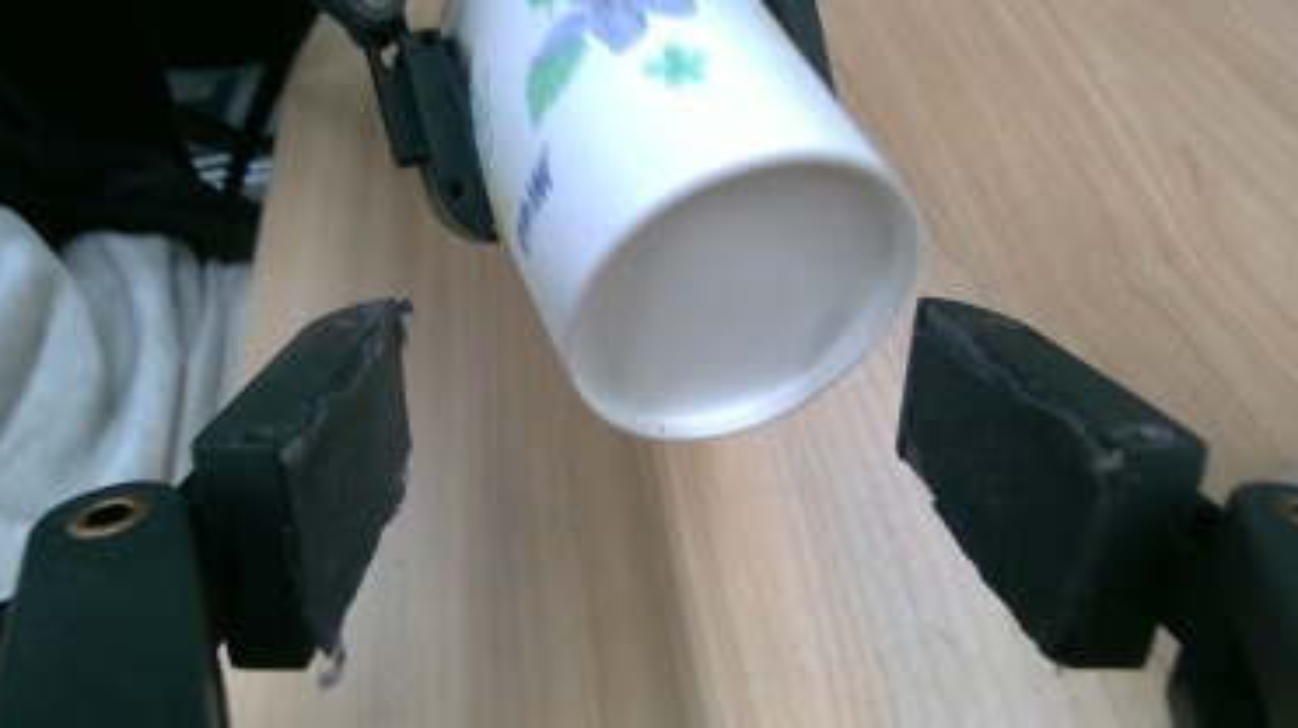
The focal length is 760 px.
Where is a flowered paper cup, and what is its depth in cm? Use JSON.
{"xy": [711, 222], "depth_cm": 10.4}
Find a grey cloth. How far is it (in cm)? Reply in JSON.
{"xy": [47, 358], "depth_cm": 25.1}
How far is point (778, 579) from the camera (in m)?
0.207
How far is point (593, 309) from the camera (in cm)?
10.5
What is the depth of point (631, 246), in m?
0.100
